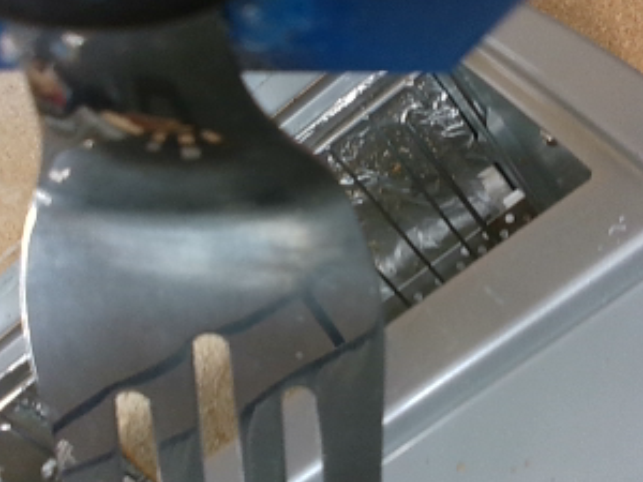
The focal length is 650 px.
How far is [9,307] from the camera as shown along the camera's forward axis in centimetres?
32.8

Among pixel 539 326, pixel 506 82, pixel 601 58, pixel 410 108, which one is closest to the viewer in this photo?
pixel 539 326

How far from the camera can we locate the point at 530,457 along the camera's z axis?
0.583 ft

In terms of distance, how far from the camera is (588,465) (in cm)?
18.3

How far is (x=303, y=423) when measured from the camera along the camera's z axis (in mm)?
175

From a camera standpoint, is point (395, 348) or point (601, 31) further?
point (601, 31)

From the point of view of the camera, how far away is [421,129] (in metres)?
0.317

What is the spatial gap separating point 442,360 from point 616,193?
0.196 feet

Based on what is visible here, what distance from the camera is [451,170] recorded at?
0.330 metres

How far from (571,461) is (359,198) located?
0.177 m

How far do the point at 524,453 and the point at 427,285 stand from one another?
0.563 ft

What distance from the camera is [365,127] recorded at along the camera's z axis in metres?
0.312

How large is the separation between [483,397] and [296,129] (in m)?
0.163

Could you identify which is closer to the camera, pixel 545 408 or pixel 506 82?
pixel 545 408

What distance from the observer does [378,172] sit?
32.5cm

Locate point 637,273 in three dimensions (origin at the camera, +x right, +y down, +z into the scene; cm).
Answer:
(7.6, 0.8, 15.7)

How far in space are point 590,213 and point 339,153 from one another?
167mm

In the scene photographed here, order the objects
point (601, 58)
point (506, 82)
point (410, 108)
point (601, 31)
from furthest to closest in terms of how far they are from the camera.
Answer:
point (601, 31) → point (410, 108) → point (506, 82) → point (601, 58)

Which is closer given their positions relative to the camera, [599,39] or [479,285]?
[479,285]

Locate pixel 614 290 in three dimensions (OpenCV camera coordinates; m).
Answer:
(0.071, 0.012, 0.158)

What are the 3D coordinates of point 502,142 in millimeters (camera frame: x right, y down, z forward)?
(68, -37, 247)

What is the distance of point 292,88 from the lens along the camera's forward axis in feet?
0.973

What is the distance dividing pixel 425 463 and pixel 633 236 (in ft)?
0.255
